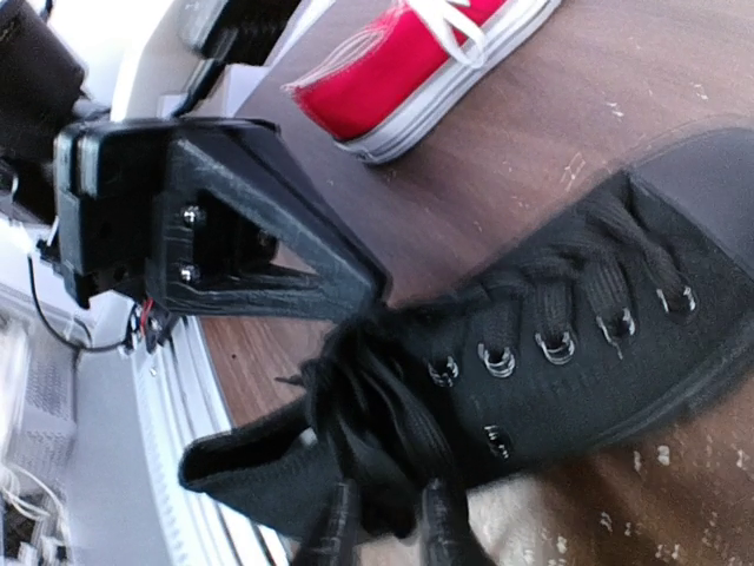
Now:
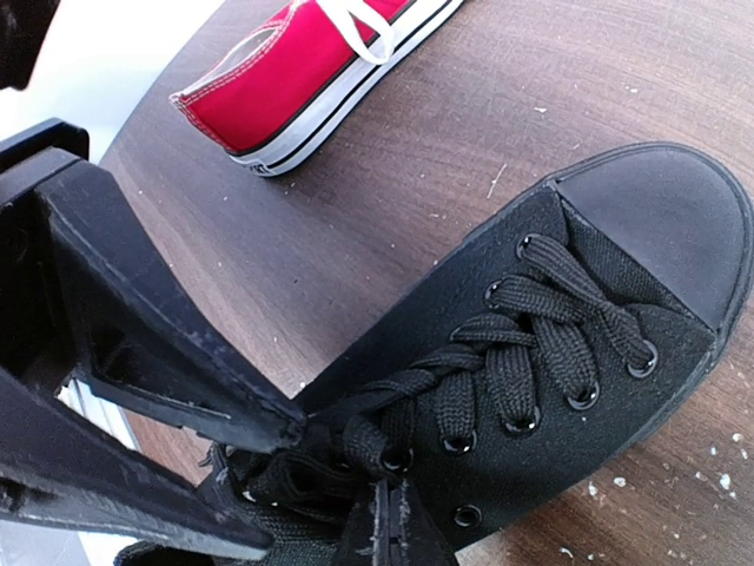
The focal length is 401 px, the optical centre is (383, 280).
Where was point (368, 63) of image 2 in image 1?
[464, 67]
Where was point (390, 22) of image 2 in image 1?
[484, 31]
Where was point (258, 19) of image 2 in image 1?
[358, 24]
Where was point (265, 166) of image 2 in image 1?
[370, 154]
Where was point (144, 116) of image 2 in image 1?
[254, 108]
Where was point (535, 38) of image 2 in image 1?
[615, 47]
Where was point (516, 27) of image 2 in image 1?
[599, 37]
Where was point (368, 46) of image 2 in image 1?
[464, 52]
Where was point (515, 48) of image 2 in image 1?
[597, 56]
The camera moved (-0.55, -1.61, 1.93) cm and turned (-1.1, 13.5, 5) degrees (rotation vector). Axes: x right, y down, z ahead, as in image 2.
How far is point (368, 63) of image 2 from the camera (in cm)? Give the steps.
Match in image 1: (464, 67)
Lens distortion: too large to triangulate
Depth by eye: about 20.2 cm
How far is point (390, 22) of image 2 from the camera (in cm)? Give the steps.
Match in image 1: (484, 31)
Lens distortion: too large to triangulate
Depth by eye: about 19.2 cm
